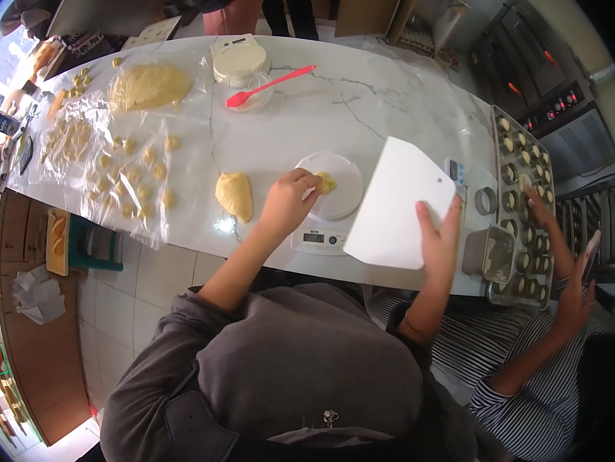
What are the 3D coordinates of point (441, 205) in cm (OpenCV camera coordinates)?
(18.4, -3.4, 28.6)

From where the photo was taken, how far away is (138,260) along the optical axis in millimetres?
1133

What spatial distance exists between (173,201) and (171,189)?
2.7cm

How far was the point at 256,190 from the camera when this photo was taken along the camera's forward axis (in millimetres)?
445

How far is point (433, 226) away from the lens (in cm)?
28.2

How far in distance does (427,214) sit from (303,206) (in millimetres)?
181

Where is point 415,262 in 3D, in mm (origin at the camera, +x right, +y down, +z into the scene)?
(153, 45, 306)

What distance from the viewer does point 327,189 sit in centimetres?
40.8

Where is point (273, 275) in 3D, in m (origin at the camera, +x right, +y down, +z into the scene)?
(-0.064, 0.084, 0.438)

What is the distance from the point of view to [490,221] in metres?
0.484

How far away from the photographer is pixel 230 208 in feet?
1.376

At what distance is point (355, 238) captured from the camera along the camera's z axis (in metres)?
0.351

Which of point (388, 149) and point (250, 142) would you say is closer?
point (388, 149)

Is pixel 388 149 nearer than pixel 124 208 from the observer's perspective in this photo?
Yes

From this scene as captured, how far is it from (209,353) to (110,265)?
4.596 feet

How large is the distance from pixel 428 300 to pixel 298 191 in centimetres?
24.0

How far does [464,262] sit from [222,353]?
52.3cm

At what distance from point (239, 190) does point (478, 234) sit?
1.635 ft

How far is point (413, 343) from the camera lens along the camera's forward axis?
28.7 centimetres

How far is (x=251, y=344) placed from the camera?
0.182 m

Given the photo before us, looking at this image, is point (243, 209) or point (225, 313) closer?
point (225, 313)
